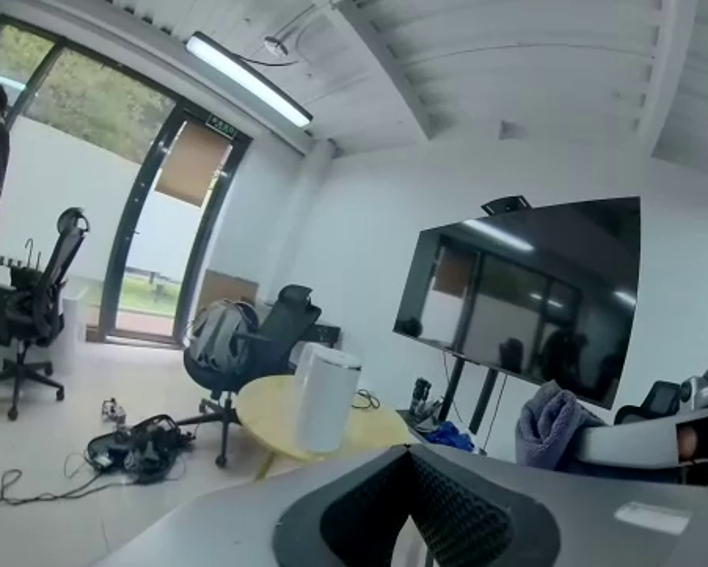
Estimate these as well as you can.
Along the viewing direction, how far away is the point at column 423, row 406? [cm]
approximately 102.9 centimetres

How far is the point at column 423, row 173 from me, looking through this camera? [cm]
approximately 192.4 centimetres

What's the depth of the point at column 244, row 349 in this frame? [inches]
approximately 49.6 inches

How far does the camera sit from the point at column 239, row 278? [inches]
approximately 103.1 inches

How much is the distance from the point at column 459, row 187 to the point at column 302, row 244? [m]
approximately 1.744 metres

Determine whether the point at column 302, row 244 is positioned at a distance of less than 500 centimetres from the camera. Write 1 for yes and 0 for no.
1

